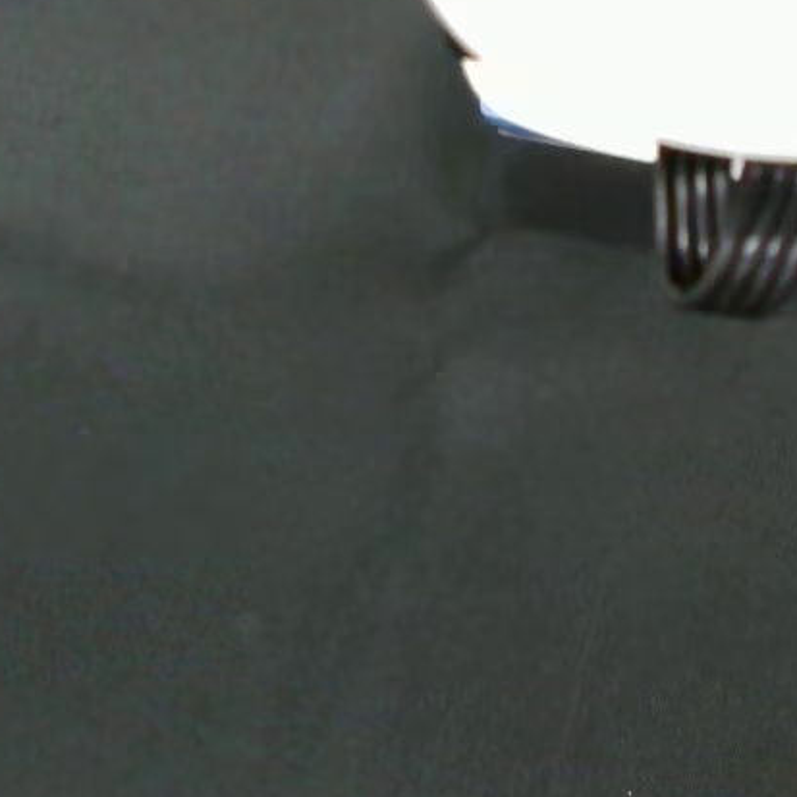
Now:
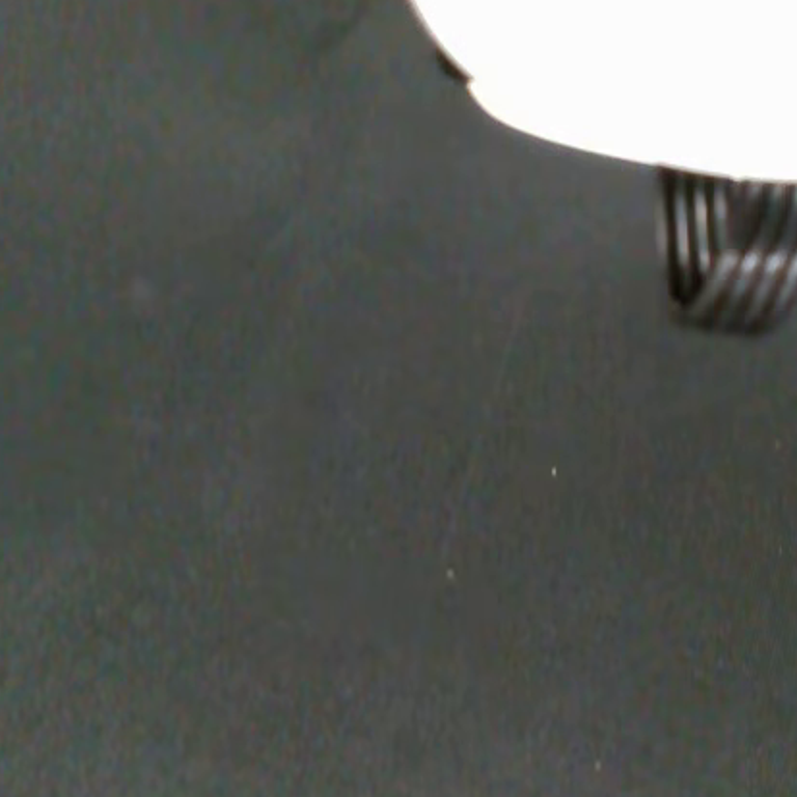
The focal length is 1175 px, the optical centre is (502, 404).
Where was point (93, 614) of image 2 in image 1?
out of view
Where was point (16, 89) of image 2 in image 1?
[151, 439]
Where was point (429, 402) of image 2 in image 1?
[526, 731]
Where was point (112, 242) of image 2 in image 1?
[235, 579]
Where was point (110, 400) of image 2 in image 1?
[233, 730]
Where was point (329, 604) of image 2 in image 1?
out of view
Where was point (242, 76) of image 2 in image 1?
[350, 425]
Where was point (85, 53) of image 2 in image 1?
[213, 406]
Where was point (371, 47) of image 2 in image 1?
[464, 399]
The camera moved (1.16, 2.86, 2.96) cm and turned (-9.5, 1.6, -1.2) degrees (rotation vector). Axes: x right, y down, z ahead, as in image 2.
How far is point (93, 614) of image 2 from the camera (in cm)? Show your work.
Same point in image 1: out of view, so can't triangulate
Depth by eye ~ 23.5 cm
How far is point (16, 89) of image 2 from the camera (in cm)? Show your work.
Same point in image 1: (151, 439)
Lens distortion: small
Corrected for the turn = (151, 439) rotated by (9.5, -1.6, 1.2) degrees = (113, 235)
Shift in y = 235 - 89 = 146 px
Pixels from centre = 235 - 404 = -169 px
Depth = (focal length * move down - pixels from centre * move ahead) / shift = (1175 * 2.86 - (-169) * 2.96) / 146 = (3360.5 - (-500.24)) / 146 = 3860.74 / 146 = 26.4 cm
